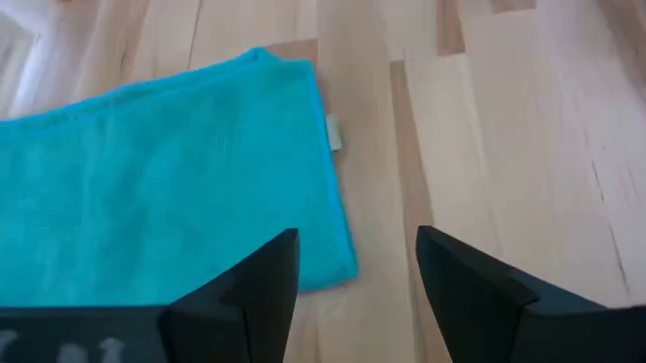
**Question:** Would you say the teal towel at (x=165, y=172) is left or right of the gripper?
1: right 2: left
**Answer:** 2

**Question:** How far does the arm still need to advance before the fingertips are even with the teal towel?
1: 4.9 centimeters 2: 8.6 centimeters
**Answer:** 2

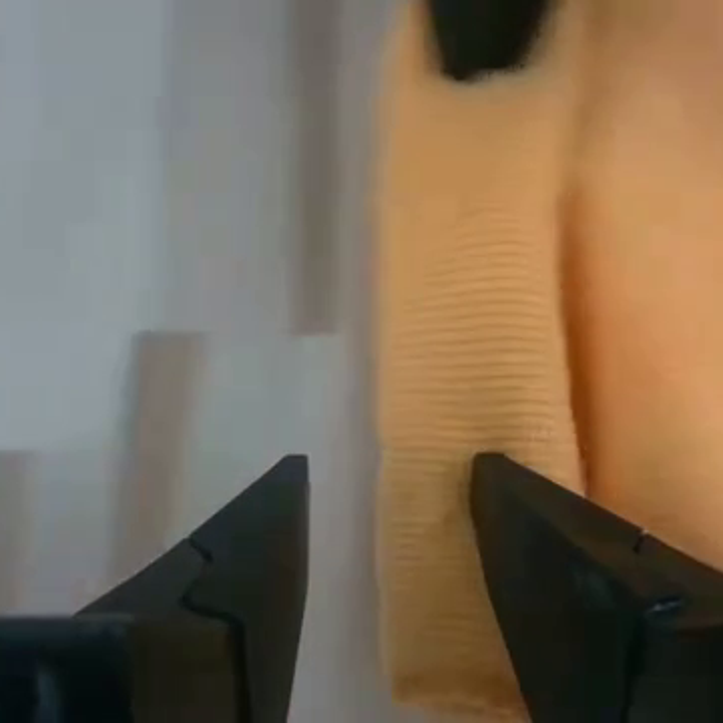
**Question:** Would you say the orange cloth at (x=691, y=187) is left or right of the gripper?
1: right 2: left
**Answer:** 1

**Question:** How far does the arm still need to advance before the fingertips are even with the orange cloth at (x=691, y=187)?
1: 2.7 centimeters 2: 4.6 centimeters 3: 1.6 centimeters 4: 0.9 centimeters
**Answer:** 2

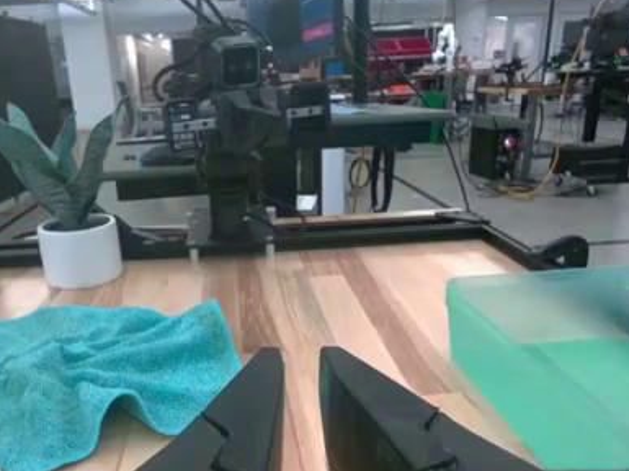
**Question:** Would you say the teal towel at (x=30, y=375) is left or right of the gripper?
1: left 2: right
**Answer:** 1

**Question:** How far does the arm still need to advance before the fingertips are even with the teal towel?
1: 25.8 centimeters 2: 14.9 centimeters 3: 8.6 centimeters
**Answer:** 1

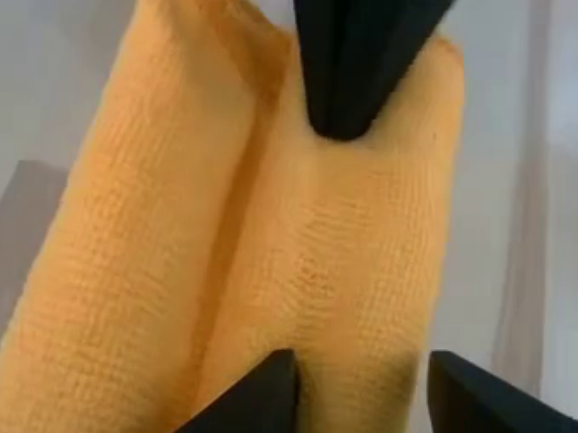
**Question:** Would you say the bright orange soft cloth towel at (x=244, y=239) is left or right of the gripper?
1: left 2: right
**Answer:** 1

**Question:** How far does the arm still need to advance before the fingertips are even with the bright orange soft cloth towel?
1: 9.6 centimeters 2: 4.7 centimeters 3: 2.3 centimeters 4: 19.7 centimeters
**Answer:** 3

